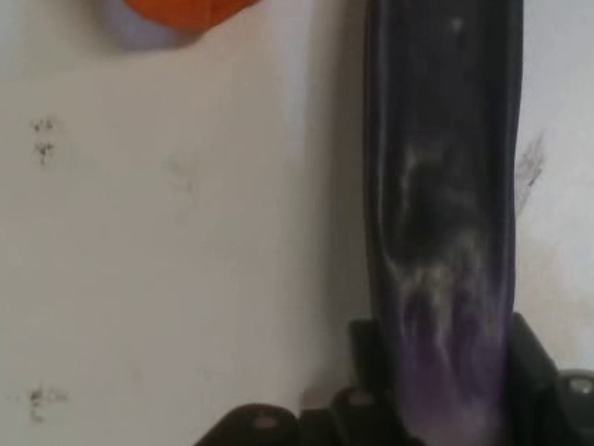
Seen from the camera, the dark purple eggplant near (445, 151) lies at a depth of 0.184 m.
From where the picture was taken, point (269, 30) is about 0.255 m away.
The distance from the camera to point (311, 433) is 0.139 m.
From where the picture was taken, point (19, 183) is about 0.247 m away.
Measured from the camera, the closer of point (30, 215) and point (463, 40) is point (463, 40).
Looking at point (477, 128) and point (204, 332), the one further back is point (204, 332).
